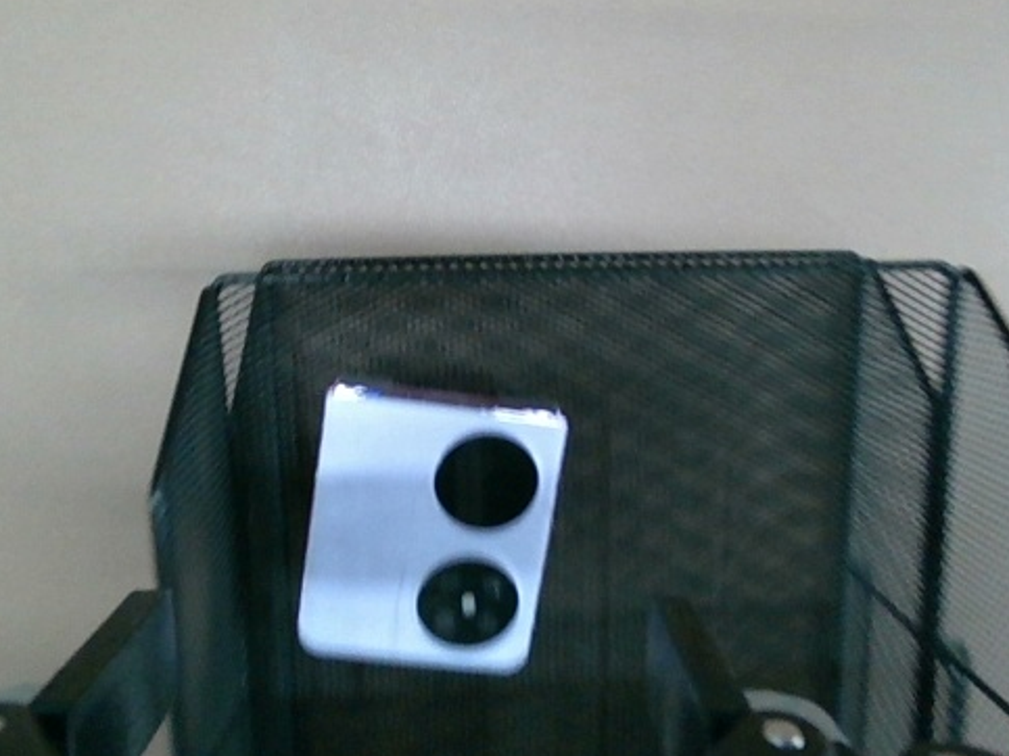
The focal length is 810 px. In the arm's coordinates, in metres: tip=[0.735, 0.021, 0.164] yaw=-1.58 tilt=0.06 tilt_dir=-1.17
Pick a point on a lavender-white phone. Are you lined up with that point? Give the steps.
Lavender-white phone: at (429, 529)
Where the gripper would land: (418, 491)
Offset right in the picture: about 0.003 m
Offset up in the picture: about -0.012 m
Picture right, in the arm's axes = (cos(yaw), sin(yaw)) = (cos(-1.58), sin(-1.58)) = (-0.009, -1.000)
Picture up, in the arm's axes = (-sin(yaw), cos(yaw)) = (1.000, -0.009)
Move = offset right * picture right + offset up * picture up = 0.003 * (-0.009, -1.000) + (-0.012) * (1.000, -0.009) = (-0.012, -0.003) m
Goal = tip + move = (0.735, 0.021) + (-0.012, -0.003) = (0.723, 0.018) m
Distance to move = sqrt((-0.012)^2 + (-0.003)^2) = 0.012 m
Lined up (within 0.02 m)? 0.012 < 0.02, so yes
